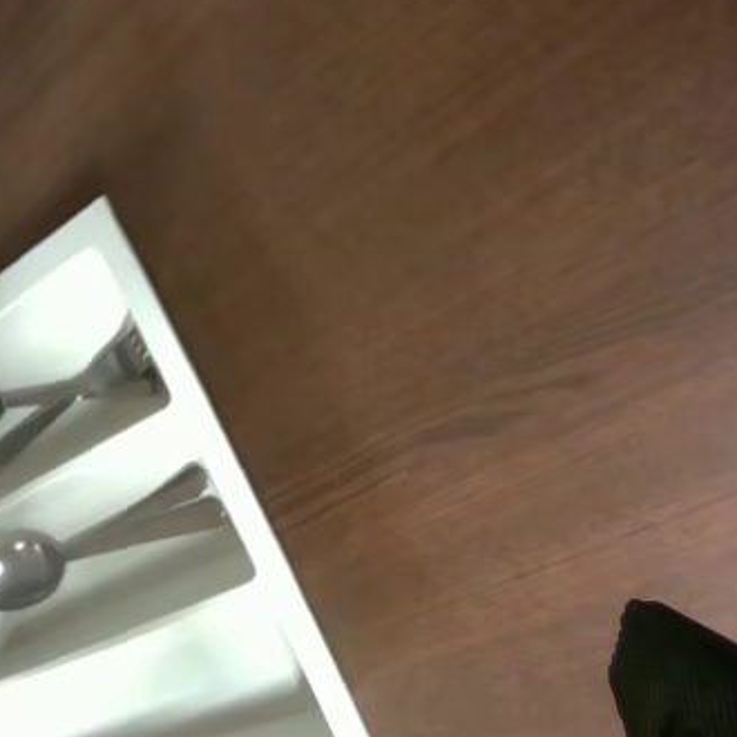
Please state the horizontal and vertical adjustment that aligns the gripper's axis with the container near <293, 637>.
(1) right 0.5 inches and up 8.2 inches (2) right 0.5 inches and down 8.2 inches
2
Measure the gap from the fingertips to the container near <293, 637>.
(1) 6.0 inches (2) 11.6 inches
2
